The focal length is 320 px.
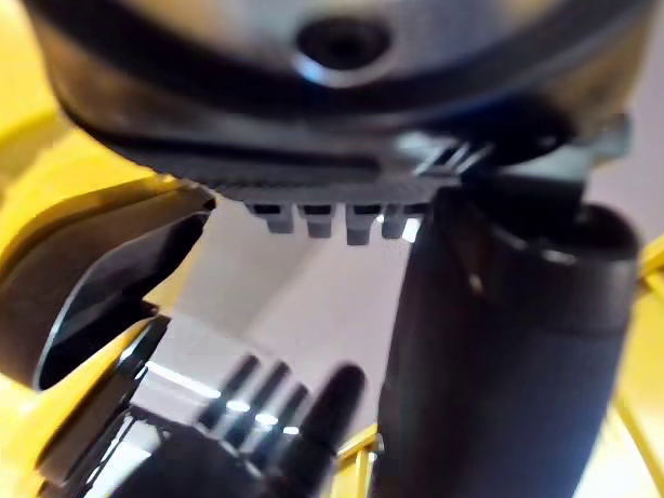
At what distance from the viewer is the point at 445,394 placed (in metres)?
0.053

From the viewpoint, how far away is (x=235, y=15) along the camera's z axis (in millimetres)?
43

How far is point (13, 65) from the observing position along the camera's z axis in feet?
0.411

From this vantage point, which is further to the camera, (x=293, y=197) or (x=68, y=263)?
(x=68, y=263)

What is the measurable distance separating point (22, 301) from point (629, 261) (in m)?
0.254

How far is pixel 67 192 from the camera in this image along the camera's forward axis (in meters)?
0.197

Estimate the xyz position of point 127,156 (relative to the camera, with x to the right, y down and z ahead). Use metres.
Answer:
(-0.037, -0.017, 0.061)

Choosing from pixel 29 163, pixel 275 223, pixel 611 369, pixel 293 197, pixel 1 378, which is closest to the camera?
pixel 611 369

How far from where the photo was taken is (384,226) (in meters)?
0.096

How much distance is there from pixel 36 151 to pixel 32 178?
0.051ft

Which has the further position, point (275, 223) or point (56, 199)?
point (56, 199)

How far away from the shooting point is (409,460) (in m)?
0.061

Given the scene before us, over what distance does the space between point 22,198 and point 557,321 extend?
22.4cm

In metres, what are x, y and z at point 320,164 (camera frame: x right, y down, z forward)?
(-0.002, -0.015, 0.057)

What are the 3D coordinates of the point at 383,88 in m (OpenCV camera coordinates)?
(0.007, -0.022, 0.046)

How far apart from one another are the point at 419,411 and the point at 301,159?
0.051m

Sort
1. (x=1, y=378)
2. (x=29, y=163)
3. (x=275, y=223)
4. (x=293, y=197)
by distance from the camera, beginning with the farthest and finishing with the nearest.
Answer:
(x=1, y=378)
(x=29, y=163)
(x=275, y=223)
(x=293, y=197)

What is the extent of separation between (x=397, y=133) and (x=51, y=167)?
0.202 metres

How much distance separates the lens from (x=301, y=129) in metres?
0.051

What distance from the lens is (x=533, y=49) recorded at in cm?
4.2

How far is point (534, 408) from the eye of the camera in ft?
0.148

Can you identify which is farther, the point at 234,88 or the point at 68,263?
the point at 68,263

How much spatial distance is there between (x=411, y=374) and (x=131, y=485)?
12.5 centimetres
